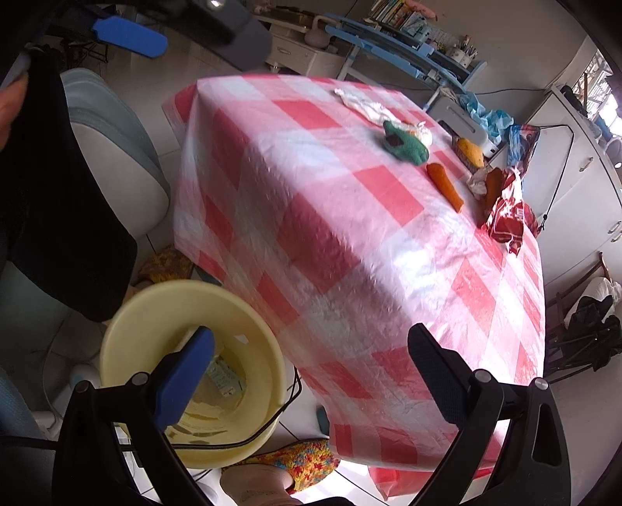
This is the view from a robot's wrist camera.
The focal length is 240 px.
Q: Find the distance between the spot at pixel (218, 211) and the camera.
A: 24.2 cm
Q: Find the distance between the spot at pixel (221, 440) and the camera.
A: 23.6 cm
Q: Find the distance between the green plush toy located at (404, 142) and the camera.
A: 20.5 cm
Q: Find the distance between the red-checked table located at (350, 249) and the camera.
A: 13.4 cm
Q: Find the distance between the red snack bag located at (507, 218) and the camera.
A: 24.1 cm
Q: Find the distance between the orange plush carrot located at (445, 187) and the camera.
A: 22.1 cm
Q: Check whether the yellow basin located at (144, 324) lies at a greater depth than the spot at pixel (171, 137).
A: nope
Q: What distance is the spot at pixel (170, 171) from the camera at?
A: 61.6 cm
